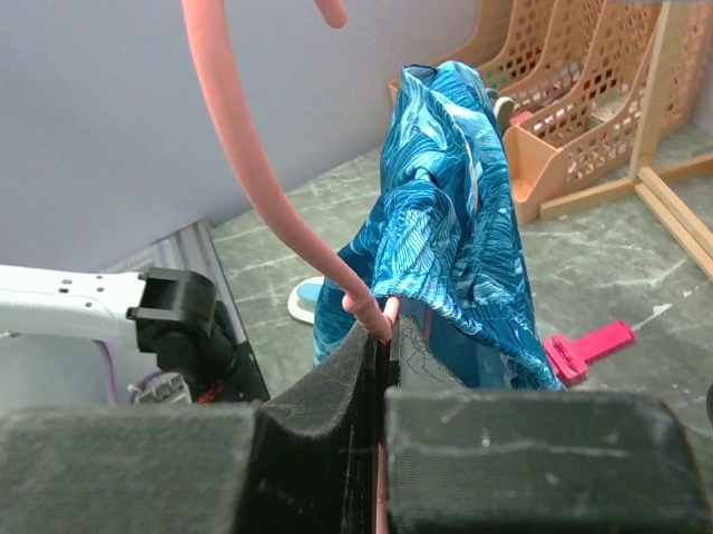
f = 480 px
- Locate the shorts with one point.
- (x=445, y=217)
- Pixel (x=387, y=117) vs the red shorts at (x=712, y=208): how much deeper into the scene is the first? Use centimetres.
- The camera can't see the red shorts from here.
